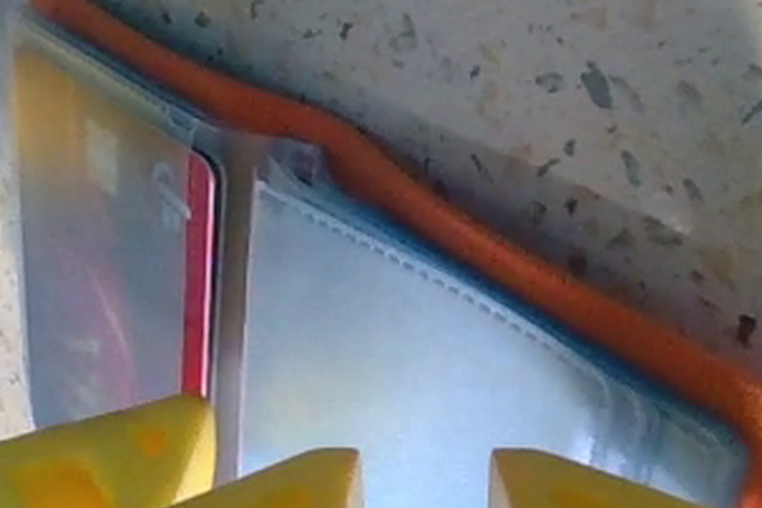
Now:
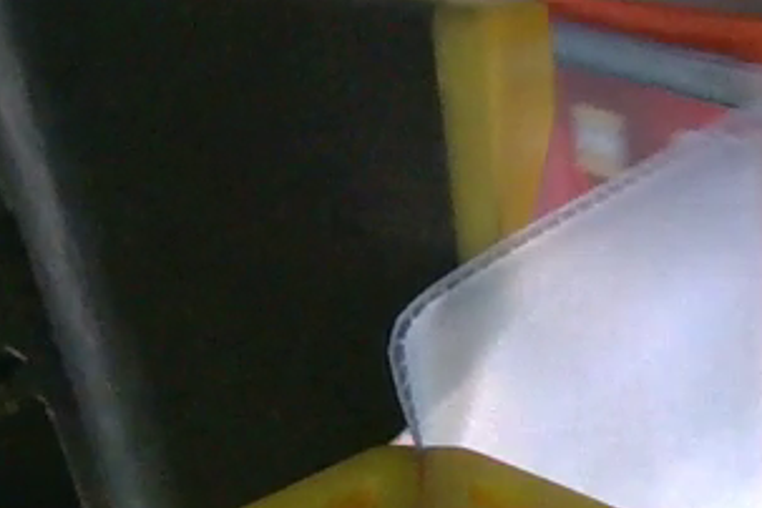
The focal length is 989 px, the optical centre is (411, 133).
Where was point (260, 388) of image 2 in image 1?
moved
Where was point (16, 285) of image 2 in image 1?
out of view
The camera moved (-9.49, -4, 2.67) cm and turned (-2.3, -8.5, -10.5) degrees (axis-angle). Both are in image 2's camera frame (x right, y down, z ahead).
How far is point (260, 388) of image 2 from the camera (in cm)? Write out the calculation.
In image 1: it moved, so can't triangulate
Depth by eye: about 8.1 cm
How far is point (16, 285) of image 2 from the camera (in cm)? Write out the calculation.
In image 1: out of view, so can't triangulate
Depth by eye: about 7.4 cm
